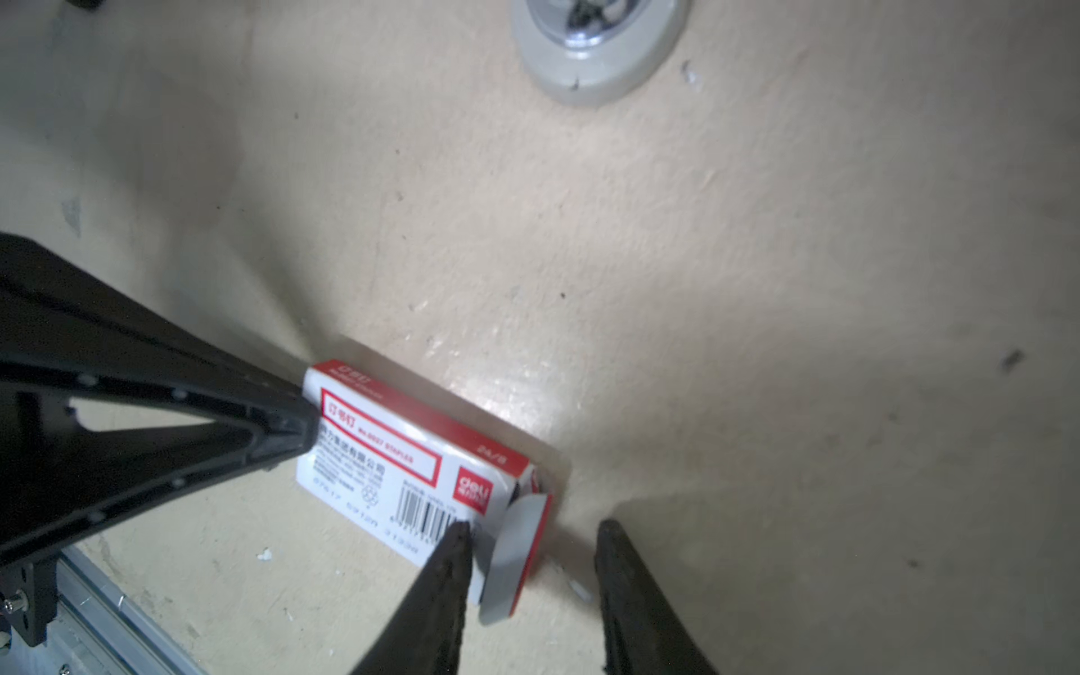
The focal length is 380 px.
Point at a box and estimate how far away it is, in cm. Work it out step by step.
Position in the image: (403, 469)
Edges: (303, 386), (532, 561)
Size in pixels = sqrt((532 - 303)^2 + (561 - 386)^2) = 288 px
True size: about 8.0 cm
Distance = focal length * true size / size in pixels = 380 * 8.0 / 288 = 10.6 cm
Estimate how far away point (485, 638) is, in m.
0.116
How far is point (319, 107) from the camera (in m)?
0.113
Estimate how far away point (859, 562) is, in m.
0.078
